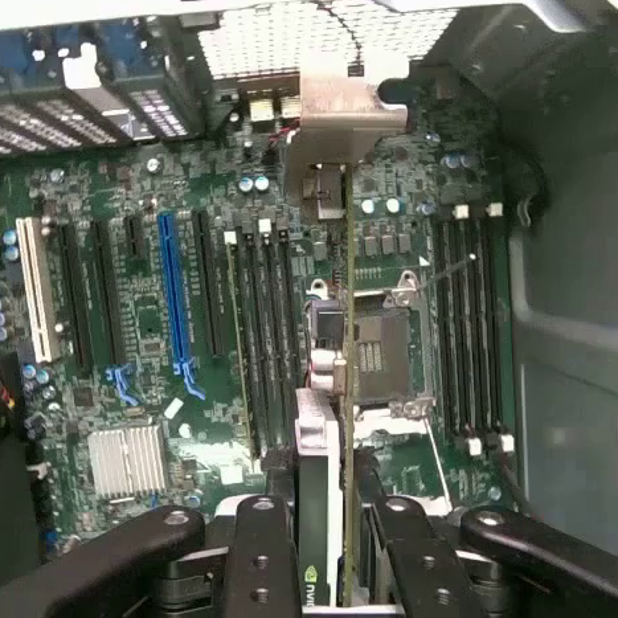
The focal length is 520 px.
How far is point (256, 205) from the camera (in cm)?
31.8
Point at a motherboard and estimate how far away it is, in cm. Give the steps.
Location: (164, 290)
Edge pixels: (1, 346), (507, 286)
Size in pixels = √((507 - 1)² + (346 - 286)²) = 510 px
Physical size ≈ 31.9 cm
Distance from the camera = focal length × physical size / size in pixels = 520 × 31.9 / 510 = 32.5 cm
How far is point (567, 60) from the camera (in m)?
0.21
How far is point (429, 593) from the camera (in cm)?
7.5
